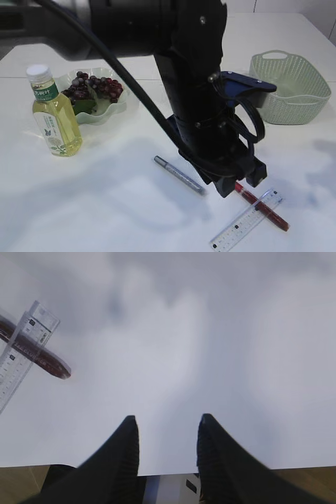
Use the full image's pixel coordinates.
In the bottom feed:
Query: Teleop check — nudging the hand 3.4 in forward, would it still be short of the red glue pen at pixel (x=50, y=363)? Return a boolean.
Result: true
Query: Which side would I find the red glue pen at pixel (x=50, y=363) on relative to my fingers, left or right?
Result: left
